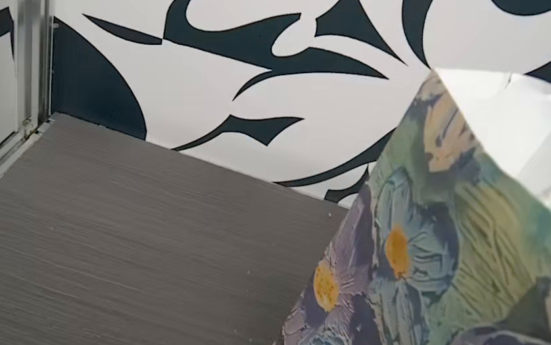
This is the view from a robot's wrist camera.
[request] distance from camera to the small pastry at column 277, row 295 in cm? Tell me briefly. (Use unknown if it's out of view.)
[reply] unknown
